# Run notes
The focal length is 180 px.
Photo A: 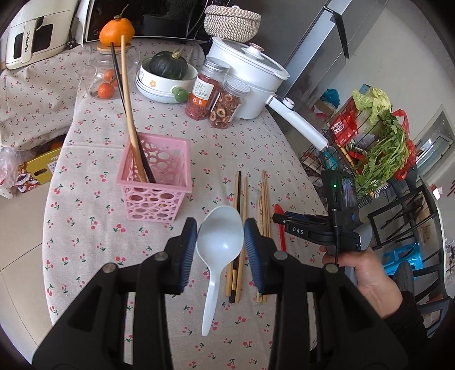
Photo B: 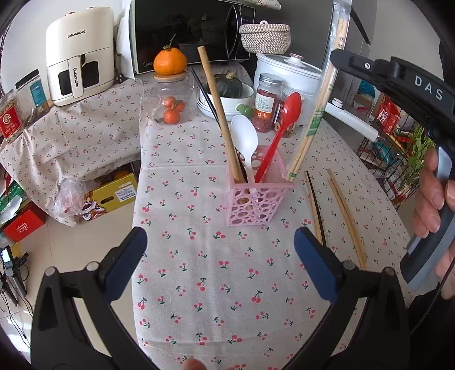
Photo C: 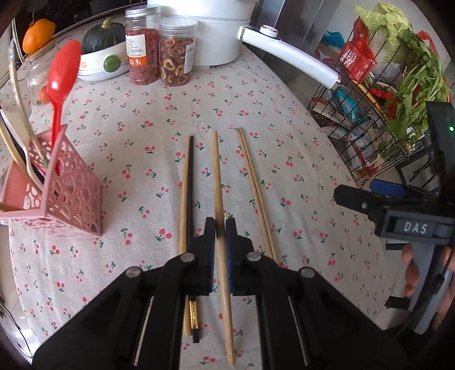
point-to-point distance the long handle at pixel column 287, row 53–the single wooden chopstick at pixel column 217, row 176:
27 cm
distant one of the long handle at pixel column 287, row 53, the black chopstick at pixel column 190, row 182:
the long handle
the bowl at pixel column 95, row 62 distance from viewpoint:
19 cm
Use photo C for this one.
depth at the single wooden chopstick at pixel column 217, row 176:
15 cm
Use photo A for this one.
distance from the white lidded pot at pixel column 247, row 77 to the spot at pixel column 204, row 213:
31 cm
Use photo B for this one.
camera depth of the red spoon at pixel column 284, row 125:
21 cm
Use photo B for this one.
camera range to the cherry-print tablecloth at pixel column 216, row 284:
20 cm
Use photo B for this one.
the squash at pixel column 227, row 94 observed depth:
41 cm
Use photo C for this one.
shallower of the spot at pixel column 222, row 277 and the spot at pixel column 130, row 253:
the spot at pixel column 222, row 277
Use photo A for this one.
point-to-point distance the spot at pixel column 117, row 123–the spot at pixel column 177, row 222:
23 cm
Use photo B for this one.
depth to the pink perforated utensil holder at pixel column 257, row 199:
21 cm
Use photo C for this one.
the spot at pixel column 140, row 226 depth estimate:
17 cm
